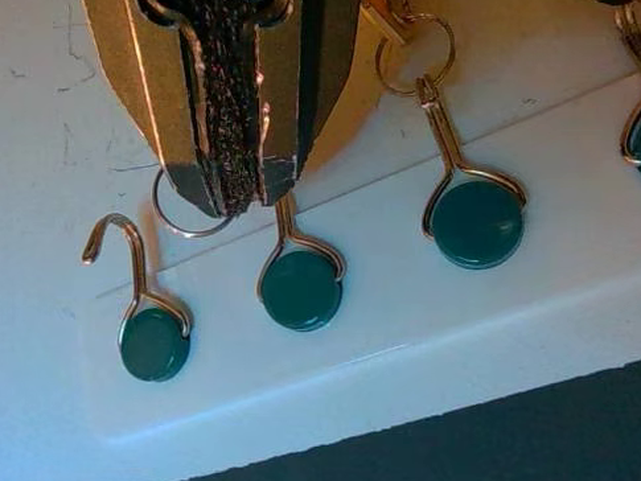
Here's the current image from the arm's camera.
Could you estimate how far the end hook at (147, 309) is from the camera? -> 13.9 centimeters
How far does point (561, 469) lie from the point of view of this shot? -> 10.8 centimeters
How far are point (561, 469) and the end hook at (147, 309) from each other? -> 10.3 centimeters
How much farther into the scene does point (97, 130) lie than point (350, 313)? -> 4.2 centimeters
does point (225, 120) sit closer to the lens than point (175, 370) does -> Yes
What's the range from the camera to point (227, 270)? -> 13.7 centimeters
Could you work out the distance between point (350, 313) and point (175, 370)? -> 4.8 centimeters
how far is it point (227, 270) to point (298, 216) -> 2.3 centimeters
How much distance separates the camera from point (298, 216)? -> 13.4 centimeters
